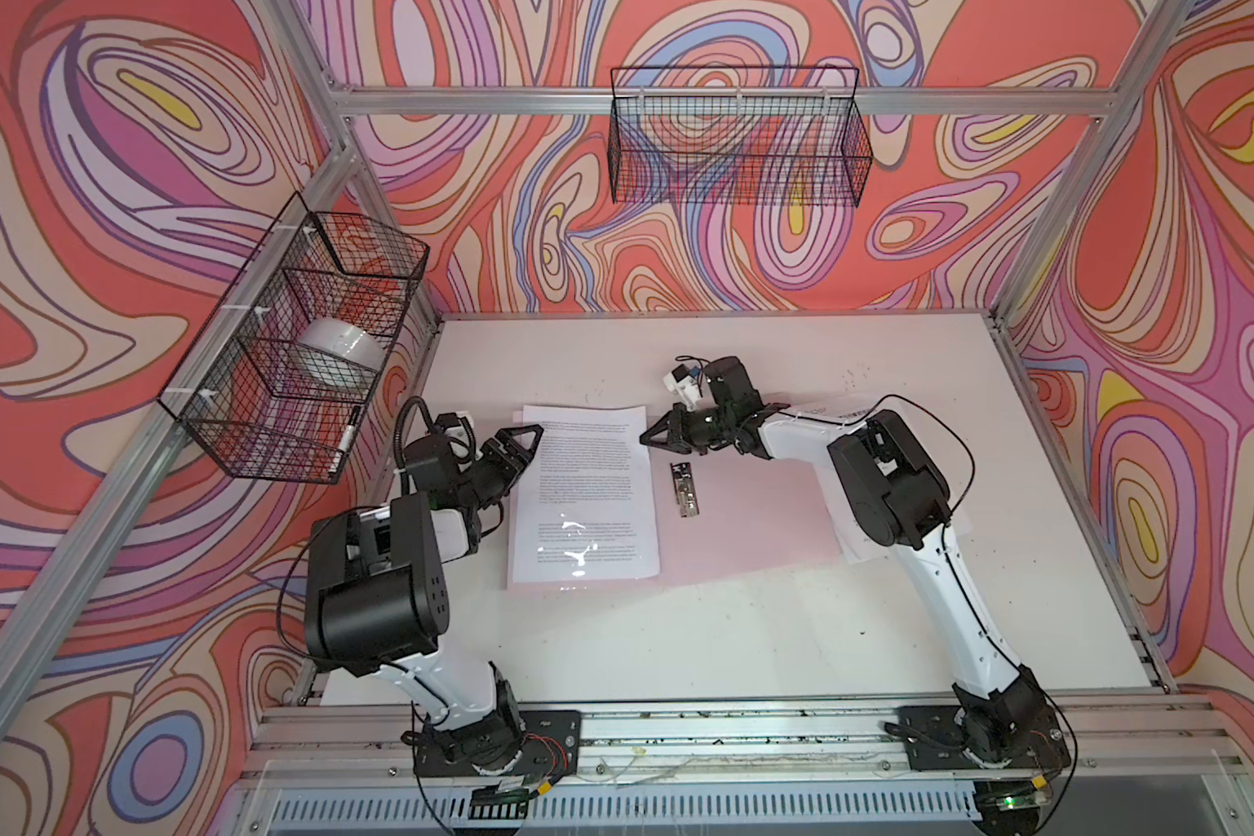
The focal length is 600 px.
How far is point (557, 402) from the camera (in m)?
1.077
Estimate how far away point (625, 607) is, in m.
0.866
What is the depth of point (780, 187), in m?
1.071
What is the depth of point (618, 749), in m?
0.752
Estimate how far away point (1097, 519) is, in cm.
99.7
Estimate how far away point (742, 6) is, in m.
0.857
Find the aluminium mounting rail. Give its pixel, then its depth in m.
(293, 744), 0.755 m
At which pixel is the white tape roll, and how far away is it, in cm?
(341, 352), 74.7 cm
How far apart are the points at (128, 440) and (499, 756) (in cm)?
51.2
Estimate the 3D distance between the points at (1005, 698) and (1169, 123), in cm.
80.9
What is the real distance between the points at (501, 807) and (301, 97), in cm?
100.1
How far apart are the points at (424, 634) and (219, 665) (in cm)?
42.8
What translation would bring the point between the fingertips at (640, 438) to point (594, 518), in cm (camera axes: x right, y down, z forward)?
-6.2, 11.1, -10.1
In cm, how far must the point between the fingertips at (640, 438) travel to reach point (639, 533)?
17.0
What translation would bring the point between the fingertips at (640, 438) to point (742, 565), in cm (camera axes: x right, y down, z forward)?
16.2, 18.0, -11.3
